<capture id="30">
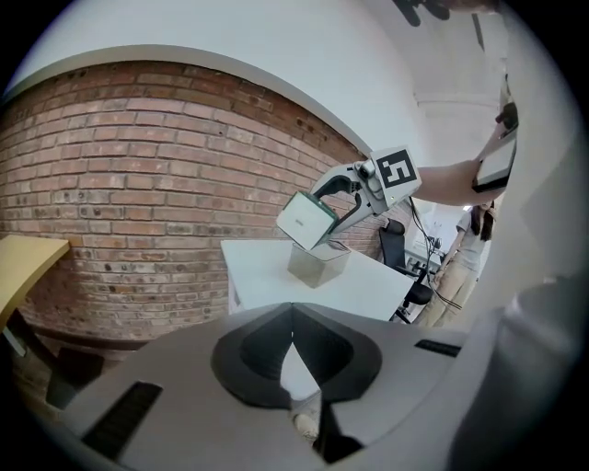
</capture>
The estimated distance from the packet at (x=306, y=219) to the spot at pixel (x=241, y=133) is 52.1 cm.
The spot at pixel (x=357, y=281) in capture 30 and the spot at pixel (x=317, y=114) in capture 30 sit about 79.3 cm from each other.
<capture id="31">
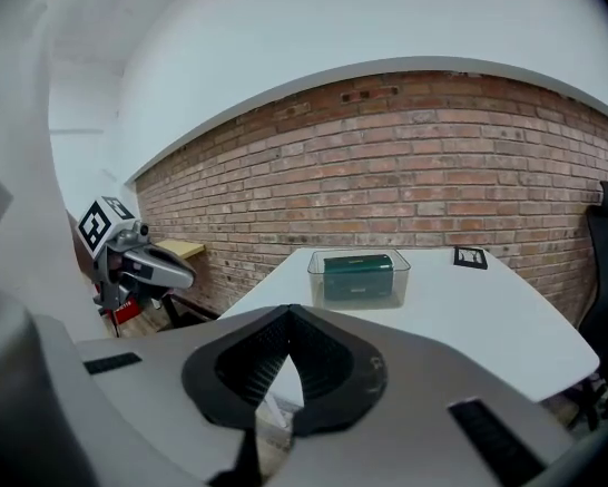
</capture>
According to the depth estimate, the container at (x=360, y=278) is 33.8 cm from the camera.
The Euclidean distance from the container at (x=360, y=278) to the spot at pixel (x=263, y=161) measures 68.8 cm.
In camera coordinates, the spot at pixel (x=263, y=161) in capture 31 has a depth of 74.0 cm.
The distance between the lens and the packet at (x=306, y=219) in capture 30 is 22.7 cm.
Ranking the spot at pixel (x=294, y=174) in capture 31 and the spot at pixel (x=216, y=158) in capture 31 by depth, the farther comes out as the spot at pixel (x=216, y=158) in capture 31.
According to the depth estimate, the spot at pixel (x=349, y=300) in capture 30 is 37.3 cm from the camera.
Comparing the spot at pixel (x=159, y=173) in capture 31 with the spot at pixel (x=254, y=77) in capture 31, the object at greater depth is the spot at pixel (x=159, y=173) in capture 31.
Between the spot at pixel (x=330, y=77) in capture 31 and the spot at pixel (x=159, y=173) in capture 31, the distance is 151.9 cm.
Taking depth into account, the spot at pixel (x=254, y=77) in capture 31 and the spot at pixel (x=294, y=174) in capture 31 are 46.6 cm apart.
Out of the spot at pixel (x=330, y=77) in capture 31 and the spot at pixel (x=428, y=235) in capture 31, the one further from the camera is the spot at pixel (x=428, y=235) in capture 31.
